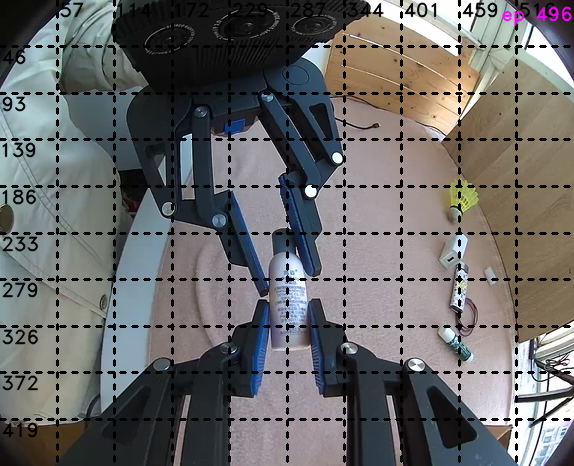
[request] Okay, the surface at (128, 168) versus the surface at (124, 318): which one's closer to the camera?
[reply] the surface at (124, 318)
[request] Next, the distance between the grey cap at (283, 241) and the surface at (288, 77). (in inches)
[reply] approx. 3.7 inches
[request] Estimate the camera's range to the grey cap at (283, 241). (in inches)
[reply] approx. 4.8 inches
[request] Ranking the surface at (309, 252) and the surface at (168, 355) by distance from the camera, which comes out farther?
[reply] the surface at (168, 355)
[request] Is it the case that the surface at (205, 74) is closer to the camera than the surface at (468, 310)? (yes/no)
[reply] yes
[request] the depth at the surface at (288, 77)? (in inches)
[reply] approx. 3.7 inches
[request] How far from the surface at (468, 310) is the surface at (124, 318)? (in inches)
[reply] approx. 16.9 inches
